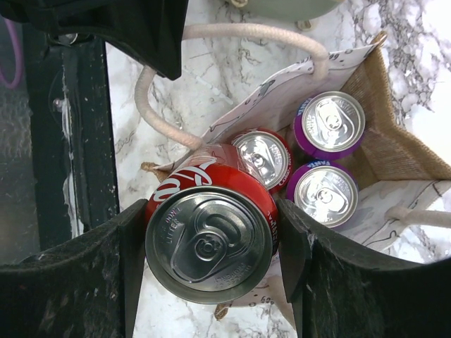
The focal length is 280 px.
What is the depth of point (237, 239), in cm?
11.6
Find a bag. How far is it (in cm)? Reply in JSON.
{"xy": [402, 177], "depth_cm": 26.9}
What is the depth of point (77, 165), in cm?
39.7
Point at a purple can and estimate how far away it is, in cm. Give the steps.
Location: (329, 121)
Edges: (294, 125), (364, 125)
Size in the image = 364 - 294 = 70 px
True size ≈ 6.0 cm
Depth = focal length · true size / size in the image = 280 · 6.0 / 70 = 24.0 cm
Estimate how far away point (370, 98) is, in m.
0.231
